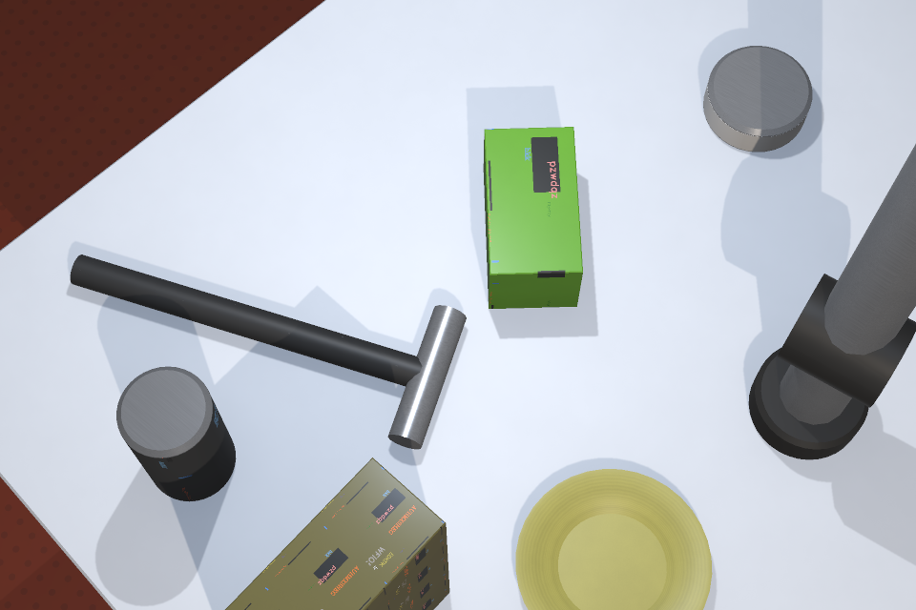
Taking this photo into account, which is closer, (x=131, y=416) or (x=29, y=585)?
(x=131, y=416)

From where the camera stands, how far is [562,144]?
46.20 inches

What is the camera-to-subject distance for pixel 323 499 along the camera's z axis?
113.8 cm

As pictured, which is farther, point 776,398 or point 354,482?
point 776,398

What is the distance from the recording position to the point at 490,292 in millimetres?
1163

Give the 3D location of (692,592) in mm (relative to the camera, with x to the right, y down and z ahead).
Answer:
(169, 208, 1097)

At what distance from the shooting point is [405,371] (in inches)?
45.30

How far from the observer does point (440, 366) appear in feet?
3.78

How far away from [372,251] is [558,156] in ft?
0.56

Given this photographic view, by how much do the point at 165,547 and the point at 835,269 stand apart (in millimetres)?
564

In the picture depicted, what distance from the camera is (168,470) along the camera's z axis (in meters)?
1.06

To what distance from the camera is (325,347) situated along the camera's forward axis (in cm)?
115.9

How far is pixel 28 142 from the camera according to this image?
2301 mm

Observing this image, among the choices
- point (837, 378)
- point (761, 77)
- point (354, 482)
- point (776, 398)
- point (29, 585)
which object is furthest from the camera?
point (29, 585)

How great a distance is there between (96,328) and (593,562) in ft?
1.40

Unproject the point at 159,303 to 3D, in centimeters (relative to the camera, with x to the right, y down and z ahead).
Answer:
(-23.1, -0.1, 117.7)

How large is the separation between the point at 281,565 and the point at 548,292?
35.2 cm

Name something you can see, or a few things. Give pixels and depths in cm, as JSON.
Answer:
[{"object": "can", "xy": [757, 98], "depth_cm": 122.7}, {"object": "plate", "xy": [613, 547], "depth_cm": 111.9}]
